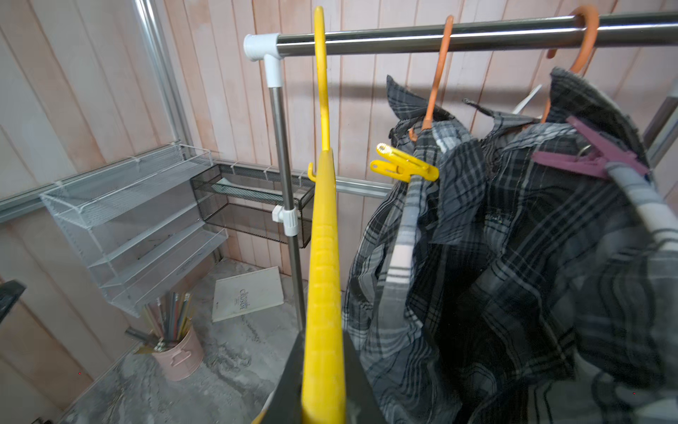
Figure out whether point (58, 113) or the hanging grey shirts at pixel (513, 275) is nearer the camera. the hanging grey shirts at pixel (513, 275)
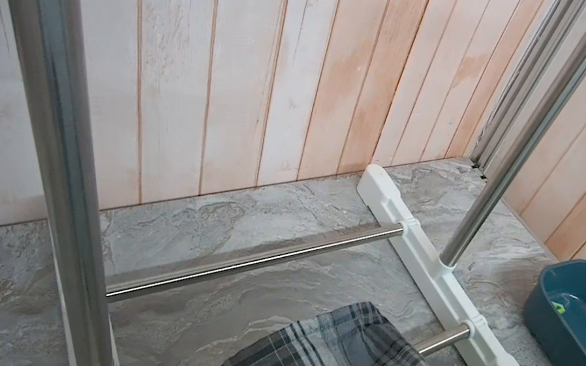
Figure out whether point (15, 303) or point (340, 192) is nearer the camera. point (15, 303)
